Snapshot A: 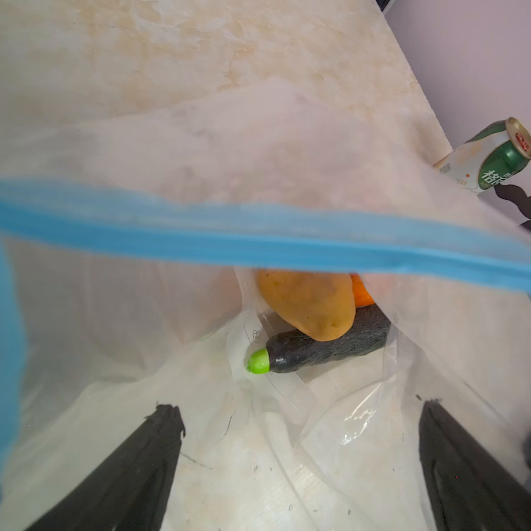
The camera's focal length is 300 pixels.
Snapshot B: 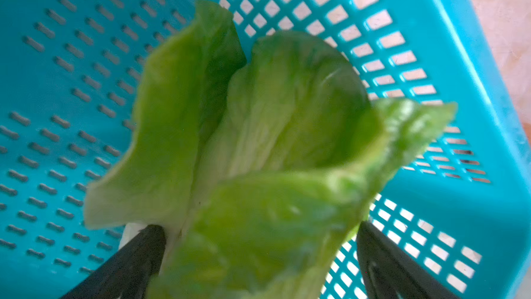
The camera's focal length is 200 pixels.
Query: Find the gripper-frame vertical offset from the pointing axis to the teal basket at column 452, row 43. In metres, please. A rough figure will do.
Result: 0.08 up
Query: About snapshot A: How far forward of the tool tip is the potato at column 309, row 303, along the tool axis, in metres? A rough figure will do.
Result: 0.12
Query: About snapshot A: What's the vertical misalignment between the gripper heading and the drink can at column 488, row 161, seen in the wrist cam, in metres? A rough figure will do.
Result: 0.02 up
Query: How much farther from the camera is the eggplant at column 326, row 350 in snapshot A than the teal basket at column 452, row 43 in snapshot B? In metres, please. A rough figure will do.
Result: 0.16
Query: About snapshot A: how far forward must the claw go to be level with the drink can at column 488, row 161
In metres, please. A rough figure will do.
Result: 0.30
